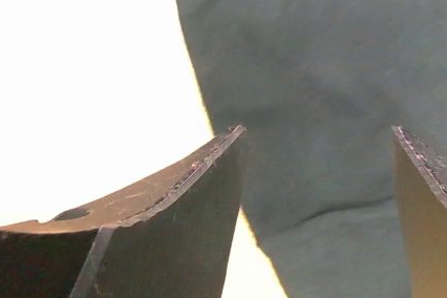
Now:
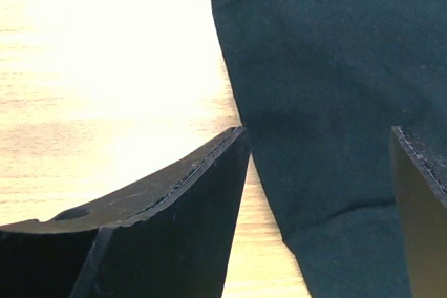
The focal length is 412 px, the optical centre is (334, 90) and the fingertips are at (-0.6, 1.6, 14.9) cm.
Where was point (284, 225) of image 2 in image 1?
[258, 230]
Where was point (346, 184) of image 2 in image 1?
[316, 188]
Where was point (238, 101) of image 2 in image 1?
[208, 107]
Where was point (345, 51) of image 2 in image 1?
[312, 58]
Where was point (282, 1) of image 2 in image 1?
[248, 8]
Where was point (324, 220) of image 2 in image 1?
[297, 225]
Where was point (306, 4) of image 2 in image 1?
[273, 12]
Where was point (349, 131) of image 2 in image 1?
[318, 137]
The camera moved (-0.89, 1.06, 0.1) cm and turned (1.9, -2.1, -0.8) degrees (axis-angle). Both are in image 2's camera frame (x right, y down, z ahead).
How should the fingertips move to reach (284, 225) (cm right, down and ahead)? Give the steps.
Match in image 1: (258, 230)
Lens distortion: small
Without the rotation = (258, 230) rotated by (-1.9, 2.1, 0.8) degrees = (271, 244)
Parallax in y = 244 − 225 = 19 px
Pixels from centre = 244 − 90 = 154 px
Depth = (focal length × move down − pixels from centre × move ahead) / parallax = (412 × 1.06 − 154 × 0.1) / 19 = (436.72 − 15.4) / 19 = 421.32 / 19 = 22.2 cm
Right of the camera = (x − centre x) × depth / focal length = (284 − 334) × 22.2 / 412 = -2.7 cm
Down from the camera = (y − centre y) × depth / focal length = (225 − 90) × 22.2 / 412 = 7.3 cm
From the fingertips = (right, down, depth) − fingertips = (-2.7, 7.3, 22.2) − (-0.6, 1.6, 14.9) = (-2.1, 5.7, 7.3) cm
Would closing now pinch that exact spot? no
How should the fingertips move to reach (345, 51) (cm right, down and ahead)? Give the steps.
Match in image 1: (312, 58)
Lens distortion: small
Without the rotation = (312, 58) rotated by (-1.9, 2.1, 0.8) degrees = (328, 72)
Parallax in y = 72 − 51 = 21 px
Pixels from centre = 72 − 90 = -18 px
Depth = (focal length × move down − pixels from centre × move ahead) / parallax = (412 × 1.06 − (-18) × 0.1) / 21 = (436.72 − (-1.8)) / 21 = 438.52 / 21 = 20.9 cm
Right of the camera = (x − centre x) × depth / focal length = (345 − 334) × 20.9 / 412 = 0.6 cm
Down from the camera = (y − centre y) × depth / focal length = (51 − 90) × 20.9 / 412 = -2.0 cm
From the fingertips = (right, down, depth) − fingertips = (0.6, -2.0, 20.9) − (-0.6, 1.6, 14.9) = (1.2, -3.6, 6.0) cm
Would closing now pinch that exact spot? no
